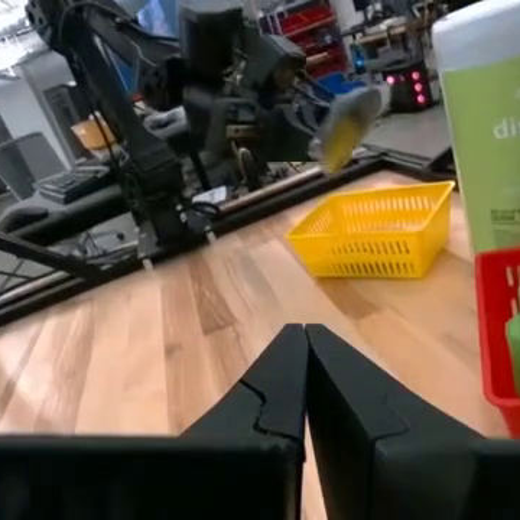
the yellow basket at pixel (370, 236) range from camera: 17 in
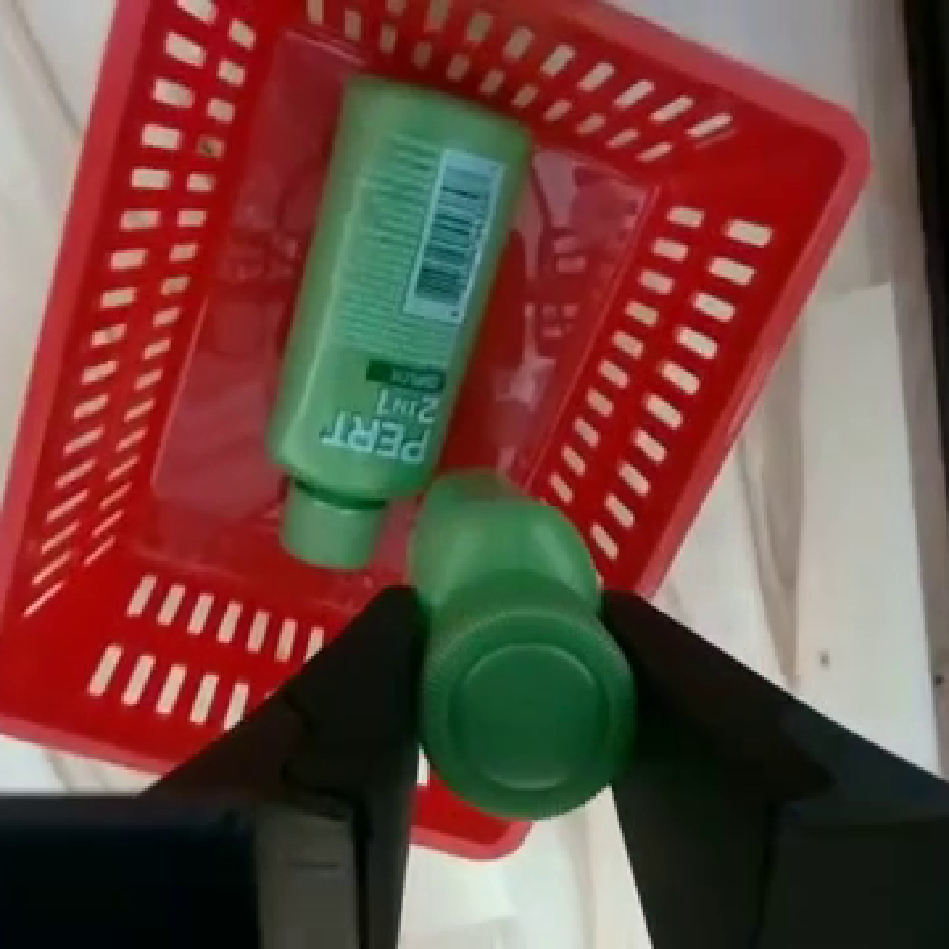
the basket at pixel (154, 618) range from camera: 8 in
